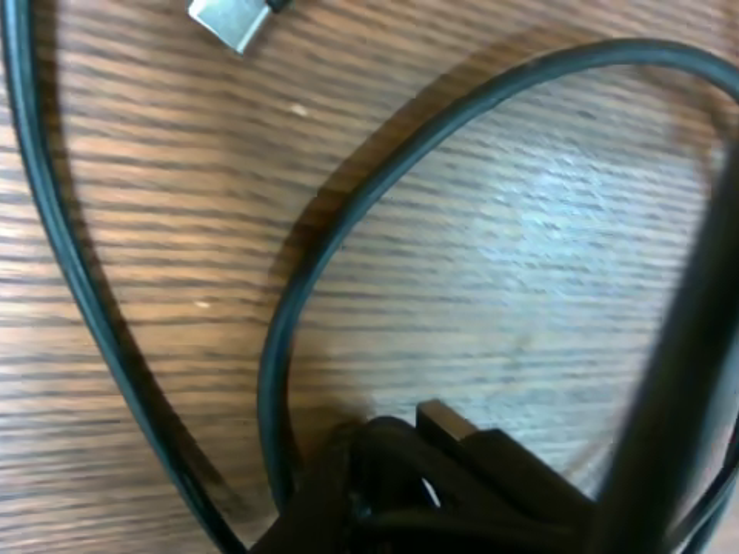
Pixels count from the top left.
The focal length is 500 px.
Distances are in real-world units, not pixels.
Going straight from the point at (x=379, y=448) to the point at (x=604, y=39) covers 82 mm.
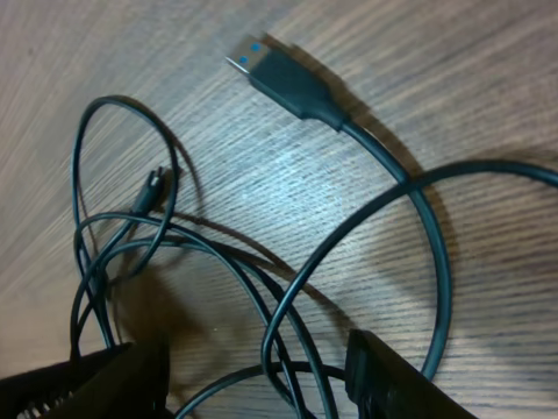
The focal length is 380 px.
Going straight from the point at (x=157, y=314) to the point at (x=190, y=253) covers 52 mm.
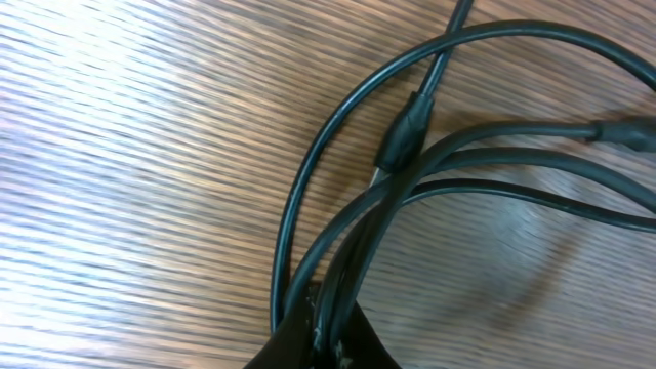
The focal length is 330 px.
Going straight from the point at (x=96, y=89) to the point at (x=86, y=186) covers 23 mm.
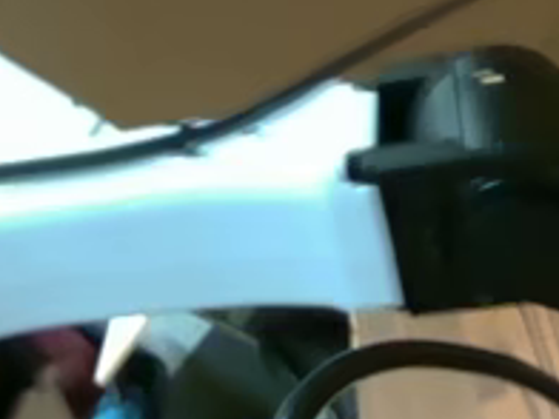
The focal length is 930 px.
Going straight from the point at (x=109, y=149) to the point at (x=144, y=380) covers 2478 mm.
